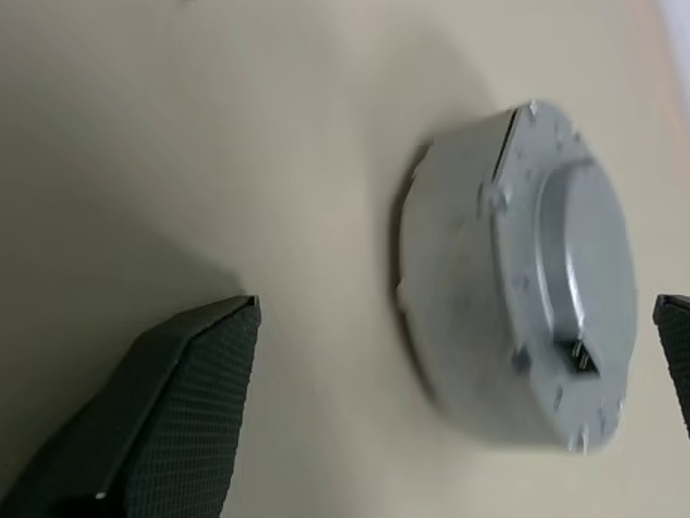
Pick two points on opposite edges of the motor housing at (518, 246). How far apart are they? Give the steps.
Actual span ≈ 7.8 cm
Edges: (512, 443), (523, 103)
Apparent span = √((523 − 512)² + (443 − 103)²) = 340 px
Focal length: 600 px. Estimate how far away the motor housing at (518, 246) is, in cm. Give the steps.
Depth = focal length × actual span ÷ apparent span = 600 × 7.8 ÷ 340 = 13.8 cm
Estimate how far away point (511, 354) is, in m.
0.123
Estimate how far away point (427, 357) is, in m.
0.137
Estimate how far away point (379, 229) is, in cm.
14.1
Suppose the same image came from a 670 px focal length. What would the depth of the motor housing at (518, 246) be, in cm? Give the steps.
Depth = focal length × actual span ÷ apparent span = 670 × 7.8 ÷ 340 = 15.4 cm
